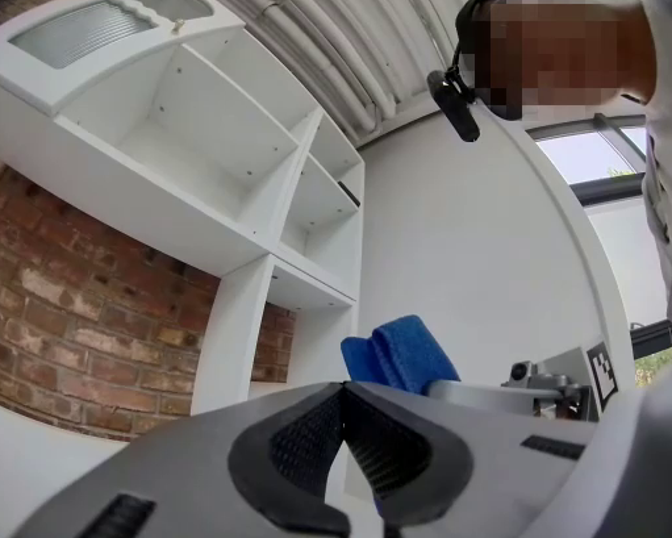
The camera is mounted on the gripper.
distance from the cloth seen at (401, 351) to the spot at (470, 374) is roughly 636 mm
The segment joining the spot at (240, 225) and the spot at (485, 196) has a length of 982 mm.
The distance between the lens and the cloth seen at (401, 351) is 123 mm.
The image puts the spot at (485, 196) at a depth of 750 mm.
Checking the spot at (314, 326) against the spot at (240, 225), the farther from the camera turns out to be the spot at (314, 326).
